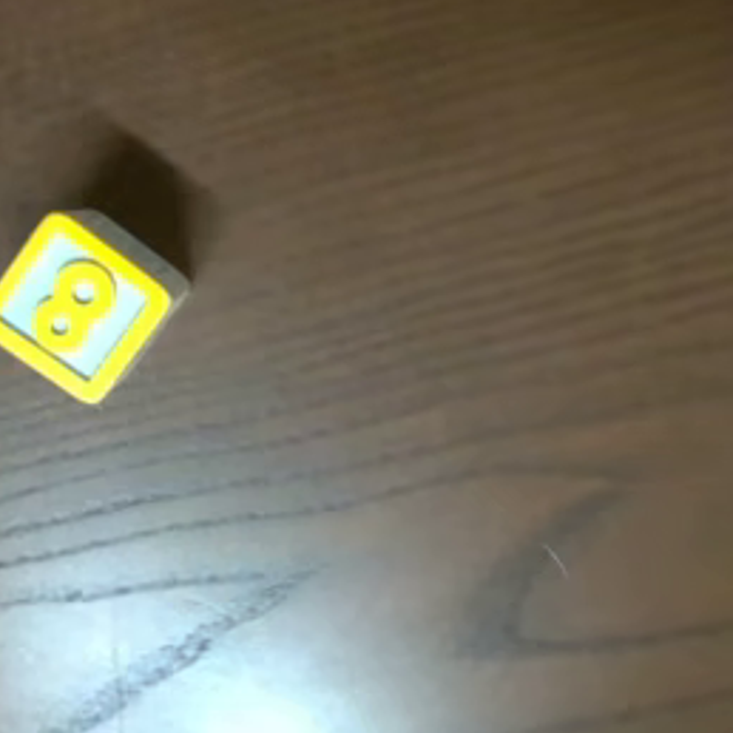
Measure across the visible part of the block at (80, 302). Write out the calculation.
Physical size ≈ 3.0 cm
Endpoints: (18, 257), (145, 348)
Size in the image = √((145 − 18)² + (348 − 257)²) = 156 px
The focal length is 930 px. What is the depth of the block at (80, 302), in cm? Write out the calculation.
Distance from the camera = focal length × physical size ÷ size in the image = 930 × 3.0 ÷ 156 = 17.9 cm
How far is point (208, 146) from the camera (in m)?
0.21
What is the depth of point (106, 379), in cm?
19.5
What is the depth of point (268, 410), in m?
0.23
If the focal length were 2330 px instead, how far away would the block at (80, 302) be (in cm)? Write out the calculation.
Distance from the camera = focal length × physical size ÷ size in the image = 2330 × 3.0 ÷ 156 = 44.8 cm
